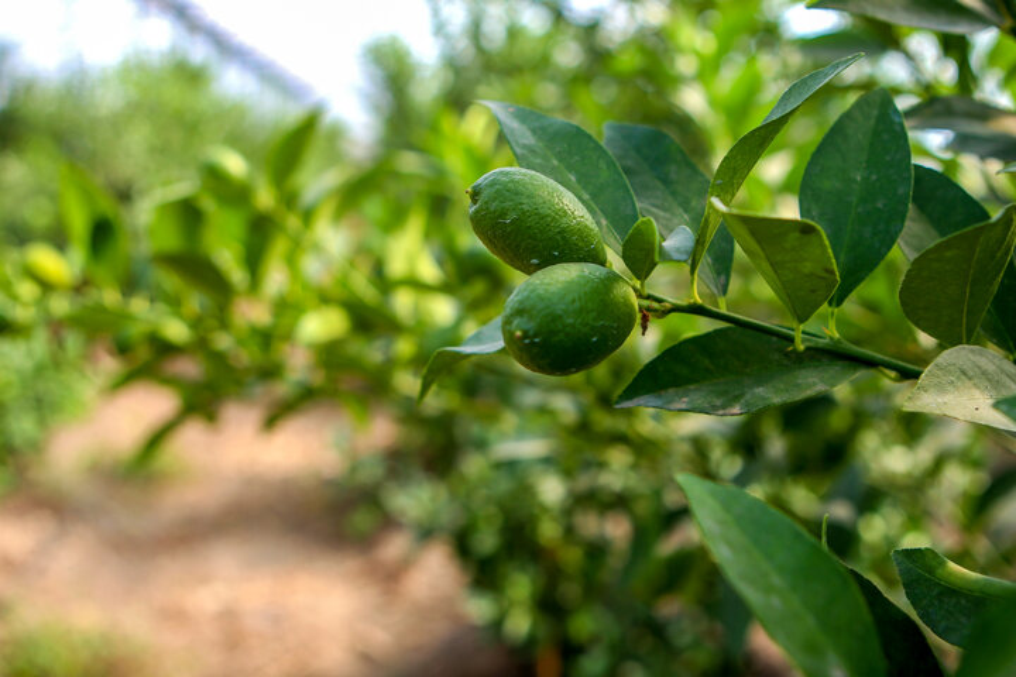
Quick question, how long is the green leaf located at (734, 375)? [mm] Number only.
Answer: 76
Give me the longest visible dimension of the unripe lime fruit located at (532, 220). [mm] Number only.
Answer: 44
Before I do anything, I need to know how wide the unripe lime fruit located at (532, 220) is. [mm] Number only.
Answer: 27
